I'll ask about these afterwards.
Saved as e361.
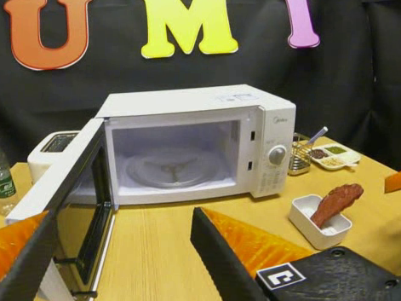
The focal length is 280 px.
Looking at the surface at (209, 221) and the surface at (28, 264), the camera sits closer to the surface at (28, 264).
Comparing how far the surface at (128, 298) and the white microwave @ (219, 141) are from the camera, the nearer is the surface at (128, 298).
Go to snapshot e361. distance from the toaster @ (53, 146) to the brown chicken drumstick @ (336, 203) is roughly 22.6 in
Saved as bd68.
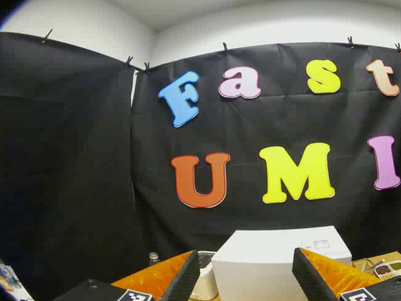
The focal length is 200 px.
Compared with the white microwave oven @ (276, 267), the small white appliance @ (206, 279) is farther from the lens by 4.2 in.
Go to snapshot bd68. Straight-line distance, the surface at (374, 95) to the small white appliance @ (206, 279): 45.8 in.
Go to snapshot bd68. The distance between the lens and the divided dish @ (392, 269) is 12.5 in.
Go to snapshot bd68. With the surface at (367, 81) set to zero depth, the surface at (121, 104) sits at 13.9 in.
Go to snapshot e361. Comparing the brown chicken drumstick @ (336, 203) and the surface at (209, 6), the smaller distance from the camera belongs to the brown chicken drumstick @ (336, 203).
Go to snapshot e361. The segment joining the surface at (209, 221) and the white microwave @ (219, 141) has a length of 21.4 in.
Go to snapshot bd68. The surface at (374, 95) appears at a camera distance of 25.9 in.
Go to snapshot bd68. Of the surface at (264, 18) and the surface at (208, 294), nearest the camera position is the surface at (208, 294).
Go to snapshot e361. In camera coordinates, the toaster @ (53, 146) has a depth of 20.1 in.
